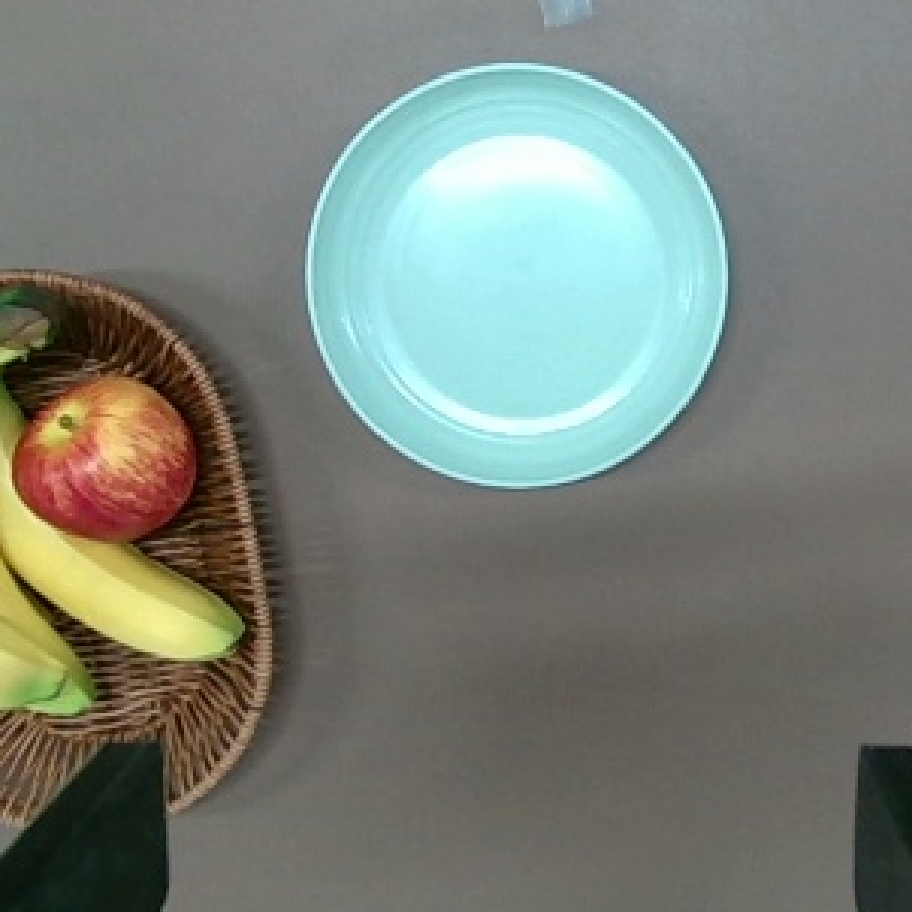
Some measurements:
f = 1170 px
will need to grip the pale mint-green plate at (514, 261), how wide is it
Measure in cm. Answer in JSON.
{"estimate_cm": 19.5}

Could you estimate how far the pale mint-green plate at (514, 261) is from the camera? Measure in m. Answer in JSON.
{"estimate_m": 0.565}

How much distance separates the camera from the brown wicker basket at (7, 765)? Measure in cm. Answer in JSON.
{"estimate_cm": 58.6}

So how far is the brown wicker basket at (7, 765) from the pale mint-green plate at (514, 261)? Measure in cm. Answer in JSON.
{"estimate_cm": 36.1}

